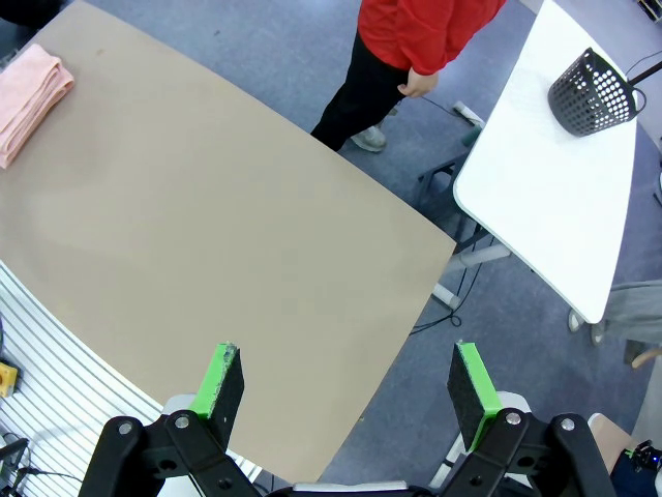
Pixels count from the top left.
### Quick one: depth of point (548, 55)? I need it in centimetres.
101.5 cm

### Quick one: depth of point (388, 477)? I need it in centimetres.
149.6 cm

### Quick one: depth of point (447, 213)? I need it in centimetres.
159.9 cm

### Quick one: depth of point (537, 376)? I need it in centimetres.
175.3 cm

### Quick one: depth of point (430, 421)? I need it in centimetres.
158.9 cm

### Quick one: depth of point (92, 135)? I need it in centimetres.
64.8 cm

